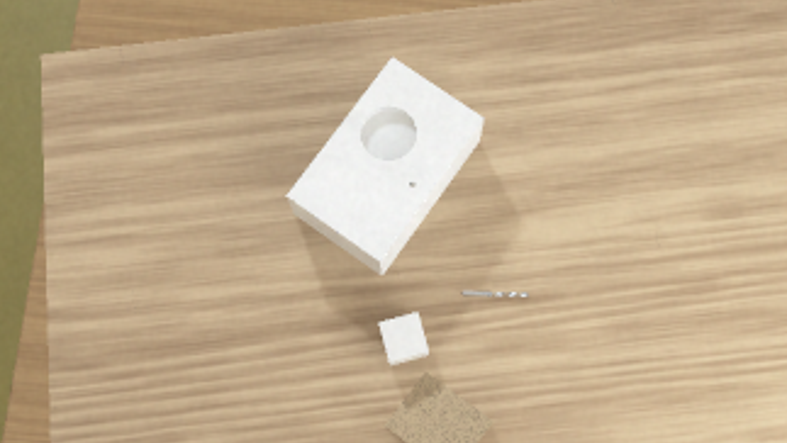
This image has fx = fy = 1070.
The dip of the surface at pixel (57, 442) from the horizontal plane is 1 degree.
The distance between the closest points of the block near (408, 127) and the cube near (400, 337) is 3.8 cm.
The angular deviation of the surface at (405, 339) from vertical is 90 degrees.
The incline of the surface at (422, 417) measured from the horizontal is 29 degrees.
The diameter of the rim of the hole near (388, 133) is 4.3 cm.
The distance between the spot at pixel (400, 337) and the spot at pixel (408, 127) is 15.9 cm.
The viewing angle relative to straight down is 13 degrees.
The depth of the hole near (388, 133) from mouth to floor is 1.0 cm.
